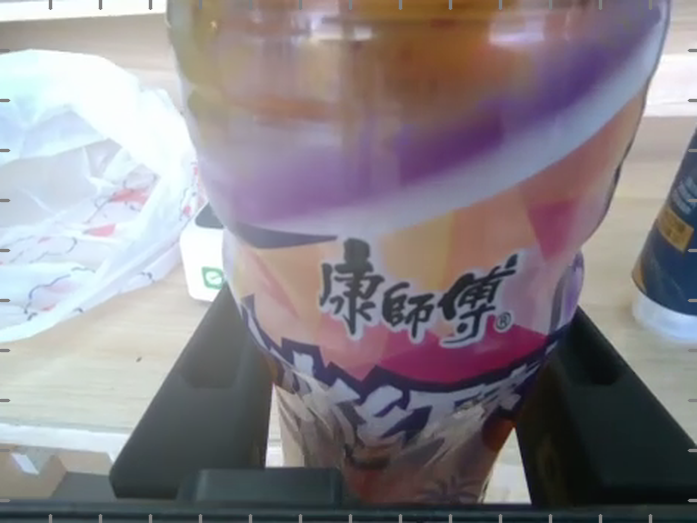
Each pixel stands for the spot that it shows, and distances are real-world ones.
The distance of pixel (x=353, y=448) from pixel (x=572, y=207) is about 5.4 cm.
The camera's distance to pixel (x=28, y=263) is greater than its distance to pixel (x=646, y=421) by 34.1 cm.
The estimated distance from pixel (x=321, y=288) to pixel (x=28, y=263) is 43.9 cm.
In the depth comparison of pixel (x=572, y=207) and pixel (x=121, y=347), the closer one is pixel (x=572, y=207).
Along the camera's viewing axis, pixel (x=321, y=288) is 6.8 cm out.
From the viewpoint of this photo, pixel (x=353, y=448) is 8.6 cm away.
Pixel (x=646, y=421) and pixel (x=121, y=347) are 32.3 cm apart.
